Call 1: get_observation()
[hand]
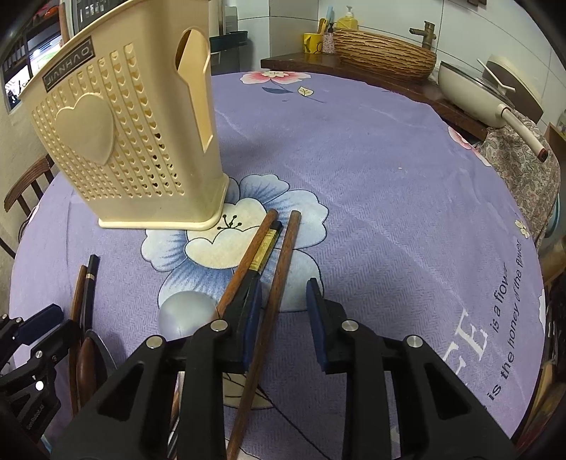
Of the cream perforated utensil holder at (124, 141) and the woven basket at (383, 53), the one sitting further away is the woven basket.
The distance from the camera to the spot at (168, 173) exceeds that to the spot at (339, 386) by 22 mm.
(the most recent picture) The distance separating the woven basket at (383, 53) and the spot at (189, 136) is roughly 670 mm.
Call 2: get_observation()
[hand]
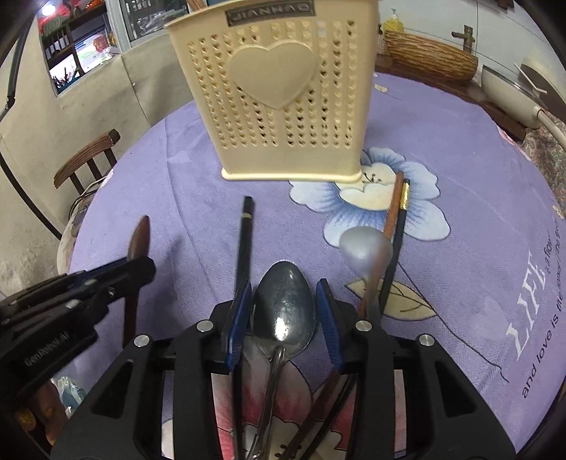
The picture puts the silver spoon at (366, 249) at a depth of 139 mm.
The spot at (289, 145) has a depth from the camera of 166 mm.
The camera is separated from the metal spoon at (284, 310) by 105 mm.
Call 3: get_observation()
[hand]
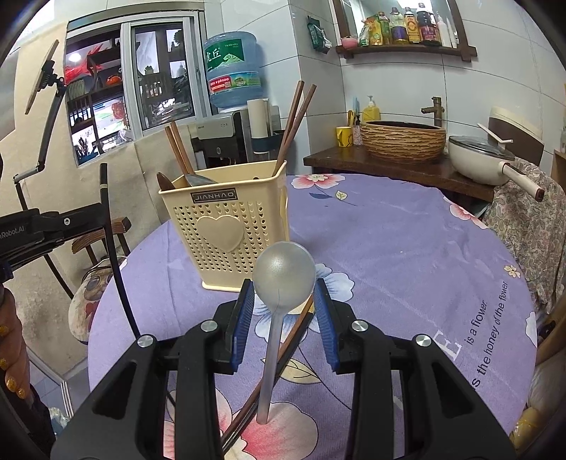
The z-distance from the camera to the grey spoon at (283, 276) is 118 mm.
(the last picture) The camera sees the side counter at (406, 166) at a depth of 683 mm.
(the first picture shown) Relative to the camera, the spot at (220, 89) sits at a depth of 347 mm.
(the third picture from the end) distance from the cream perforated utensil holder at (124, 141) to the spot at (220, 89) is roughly 338 mm
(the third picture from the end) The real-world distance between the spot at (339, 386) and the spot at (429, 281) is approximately 91 mm.
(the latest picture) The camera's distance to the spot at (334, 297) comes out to 258 mm.
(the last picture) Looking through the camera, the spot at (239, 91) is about 828 mm away.
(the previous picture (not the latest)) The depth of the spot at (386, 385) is 46 mm.
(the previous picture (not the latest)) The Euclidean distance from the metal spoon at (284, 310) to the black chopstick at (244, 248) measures 63 mm.
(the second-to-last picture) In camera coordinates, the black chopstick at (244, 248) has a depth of 154 mm.
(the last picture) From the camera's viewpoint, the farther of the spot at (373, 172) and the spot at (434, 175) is the spot at (373, 172).
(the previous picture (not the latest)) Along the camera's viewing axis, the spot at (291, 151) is 171 mm out.
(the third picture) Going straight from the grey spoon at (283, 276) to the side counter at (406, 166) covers 768 mm.
